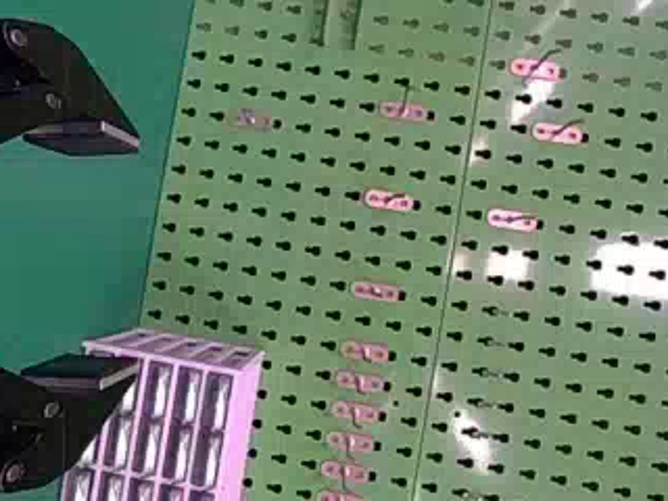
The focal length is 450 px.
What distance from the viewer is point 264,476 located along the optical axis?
739 millimetres

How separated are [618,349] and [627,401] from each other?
83 mm

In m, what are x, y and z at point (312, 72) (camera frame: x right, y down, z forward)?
(-0.038, -0.307, 0.775)

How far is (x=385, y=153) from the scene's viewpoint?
0.74m

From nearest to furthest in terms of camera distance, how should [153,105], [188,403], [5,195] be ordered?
[5,195] < [188,403] < [153,105]

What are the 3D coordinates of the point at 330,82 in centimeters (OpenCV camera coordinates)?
(-0.6, -28.0, 75.0)

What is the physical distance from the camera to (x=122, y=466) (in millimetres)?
597

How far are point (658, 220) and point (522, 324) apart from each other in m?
0.27

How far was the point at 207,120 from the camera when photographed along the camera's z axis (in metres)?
0.76

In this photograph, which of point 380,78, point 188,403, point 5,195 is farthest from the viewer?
point 380,78

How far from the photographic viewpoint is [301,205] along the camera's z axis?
74.6cm

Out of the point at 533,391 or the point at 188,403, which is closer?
the point at 188,403

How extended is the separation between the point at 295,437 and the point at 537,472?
1.286 ft

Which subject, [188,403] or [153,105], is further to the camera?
[153,105]

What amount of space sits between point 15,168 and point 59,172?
0.210 feet

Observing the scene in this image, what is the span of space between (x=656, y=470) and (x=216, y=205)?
822mm

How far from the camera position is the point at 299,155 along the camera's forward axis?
77.3cm

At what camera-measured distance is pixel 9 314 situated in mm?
466

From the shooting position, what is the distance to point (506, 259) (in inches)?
28.59

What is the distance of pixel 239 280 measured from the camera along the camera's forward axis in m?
0.75

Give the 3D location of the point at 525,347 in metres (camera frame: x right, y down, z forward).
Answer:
(0.305, 0.155, 0.721)

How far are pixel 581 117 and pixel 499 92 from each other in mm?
135

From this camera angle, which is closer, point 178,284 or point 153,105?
point 153,105
